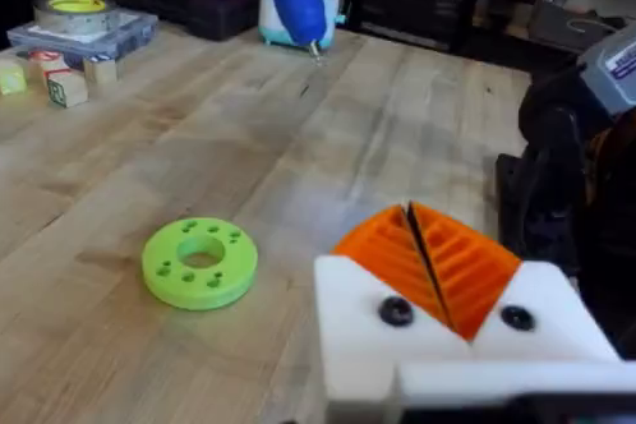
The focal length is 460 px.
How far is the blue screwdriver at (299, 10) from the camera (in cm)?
42.0
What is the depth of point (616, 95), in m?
0.416
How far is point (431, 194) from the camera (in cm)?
51.0
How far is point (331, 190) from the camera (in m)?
0.491
